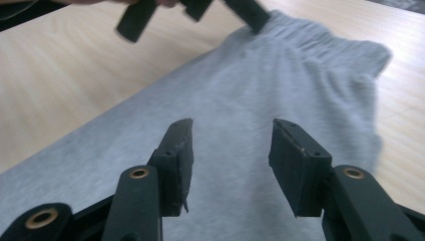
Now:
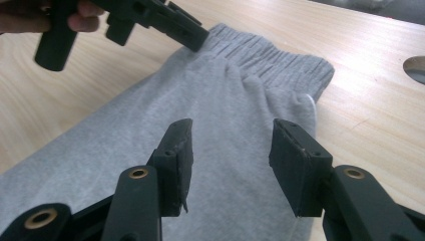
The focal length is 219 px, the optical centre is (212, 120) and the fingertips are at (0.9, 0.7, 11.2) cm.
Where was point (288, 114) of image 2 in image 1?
[349, 91]
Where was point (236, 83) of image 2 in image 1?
[295, 62]
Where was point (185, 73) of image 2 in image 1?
[245, 52]
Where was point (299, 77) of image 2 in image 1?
[357, 60]
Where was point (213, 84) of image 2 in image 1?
[272, 62]
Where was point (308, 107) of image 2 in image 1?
[369, 85]
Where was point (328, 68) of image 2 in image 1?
[385, 54]
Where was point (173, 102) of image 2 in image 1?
[235, 76]
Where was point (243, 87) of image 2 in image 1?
[302, 66]
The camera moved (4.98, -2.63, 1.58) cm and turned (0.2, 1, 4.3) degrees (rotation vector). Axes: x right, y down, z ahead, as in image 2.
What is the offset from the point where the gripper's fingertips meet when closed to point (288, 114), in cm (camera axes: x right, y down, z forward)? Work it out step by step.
In image 1: (349, 91)
Lens distortion: small
Corrected for the turn = (349, 91) rotated by (-0.2, -1, -4.3) degrees = (341, 82)
Shift in x = 341 - 288 = 53 px
Pixels from centre = 341 - 212 = 129 px
Depth = (focal length * move right - pixels from centre * move ahead) / shift = (219 * 4.98 - 129 * 1.58) / 53 = (1090.62 - 203.82) / 53 = 886.8 / 53 = 16.7 cm
Right of the camera = (x - centre x) * depth / focal length = (288 - 212) * 16.7 / 219 = 5.8 cm
Down from the camera = (y - centre y) * depth / focal length = (114 - 120) * 16.7 / 219 = -0.5 cm
From the fingertips = (right, down, depth) - fingertips = (5.8, -0.5, 16.7) - (0.9, 0.7, 11.2) = (4.9, -1.2, 5.5) cm
Between the fingers? no
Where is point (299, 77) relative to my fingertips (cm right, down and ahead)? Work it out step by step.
In image 1: (357, 60)
Lens distortion: small
Corrected for the turn = (357, 60) rotated by (-0.2, -1, -4.3) degrees = (347, 51)
Shift in x = 347 - 299 = 48 px
Pixels from centre = 347 - 212 = 135 px
Depth = (focal length * move right - pixels from centre * move ahead) / shift = (219 * 4.98 - 135 * 1.58) / 48 = (1090.62 - 213.3) / 48 = 877.32 / 48 = 18.3 cm
Right of the camera = (x - centre x) * depth / focal length = (299 - 212) * 18.3 / 219 = 7.3 cm
Down from the camera = (y - centre y) * depth / focal length = (77 - 120) * 18.3 / 219 = -3.6 cm
From the fingertips = (right, down, depth) - fingertips = (7.3, -3.6, 18.3) - (0.9, 0.7, 11.2) = (6.4, -4.3, 7.1) cm
Between the fingers? no
